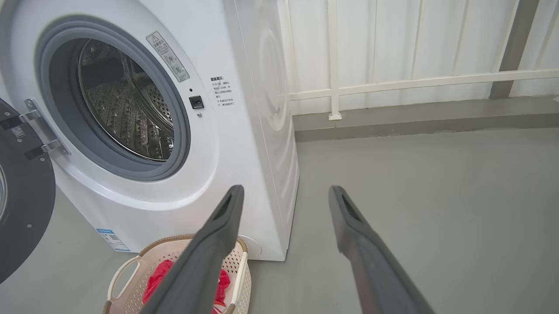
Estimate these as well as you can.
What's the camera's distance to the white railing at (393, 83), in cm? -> That's 109.7 centimeters.
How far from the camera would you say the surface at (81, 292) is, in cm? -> I'd say 62.3 centimeters.
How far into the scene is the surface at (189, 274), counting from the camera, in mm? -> Maybe 61 millimeters.
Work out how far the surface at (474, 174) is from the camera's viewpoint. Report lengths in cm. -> Roughly 74.7 centimeters from the viewpoint.
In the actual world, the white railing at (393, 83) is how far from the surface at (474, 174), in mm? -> It's about 576 millimeters.
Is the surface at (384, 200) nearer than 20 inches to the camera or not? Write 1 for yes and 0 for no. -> 0
